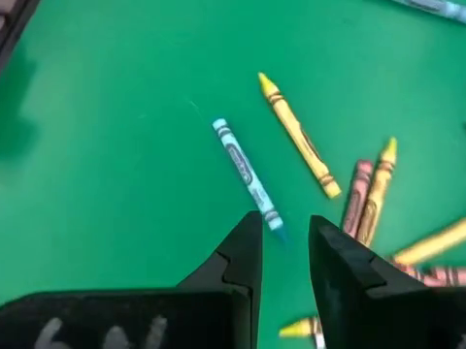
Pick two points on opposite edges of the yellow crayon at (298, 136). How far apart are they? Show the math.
Actual size ≈ 9.6 cm
Opposite edges: (259, 72), (336, 196)
Size in pixels = √((336 − 259)² + (196 − 72)²) = 146 px
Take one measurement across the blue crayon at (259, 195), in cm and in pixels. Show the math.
Actual size ≈ 8.7 cm
Opposite edges: (216, 119), (283, 238)
Size in pixels = √((283 − 216)² + (238 − 119)²) = 137 px
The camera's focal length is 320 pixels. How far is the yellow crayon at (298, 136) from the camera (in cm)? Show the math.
Depth = focal length × actual size / size in pixels = 320 × 9.6 / 146 = 21.0 cm
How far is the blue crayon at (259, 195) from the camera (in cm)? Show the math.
Depth = focal length × actual size / size in pixels = 320 × 8.7 / 137 = 20.3 cm
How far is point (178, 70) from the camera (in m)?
0.22
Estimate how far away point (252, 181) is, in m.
0.20
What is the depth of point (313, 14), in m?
0.22
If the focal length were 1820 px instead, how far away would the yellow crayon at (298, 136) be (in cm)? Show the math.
Depth = focal length × actual size / size in pixels = 1820 × 9.6 / 146 = 119.7 cm
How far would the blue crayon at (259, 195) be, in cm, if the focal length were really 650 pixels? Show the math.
Depth = focal length × actual size / size in pixels = 650 × 8.7 / 137 = 41.3 cm
